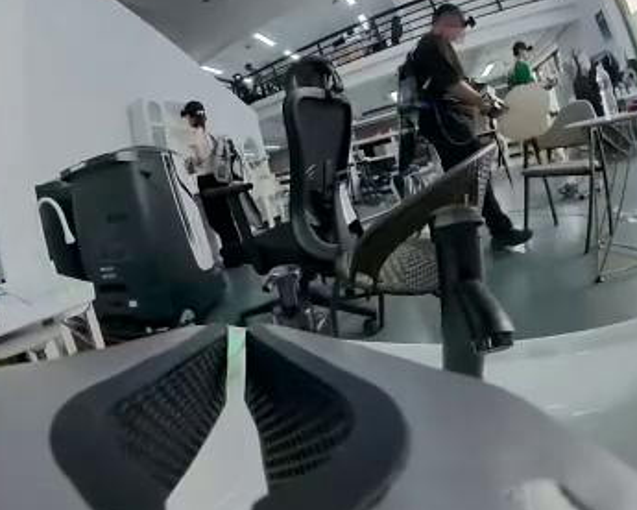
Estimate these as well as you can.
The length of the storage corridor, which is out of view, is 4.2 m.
<question>The surface at (187, 263) to the surface at (259, 239), how far? In inches, please. A rough figure will do. Digits only.</question>
<answer>21</answer>
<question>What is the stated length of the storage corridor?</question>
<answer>The stated length of the storage corridor is 4.2 m.</answer>
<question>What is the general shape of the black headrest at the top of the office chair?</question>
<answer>The headrest has a rounded shape.</answer>
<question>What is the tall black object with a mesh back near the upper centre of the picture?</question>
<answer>It is an office chair.</answer>
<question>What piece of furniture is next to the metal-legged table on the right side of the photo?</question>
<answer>A chair with a pale backrest is next to the metal-legged table.</answer>
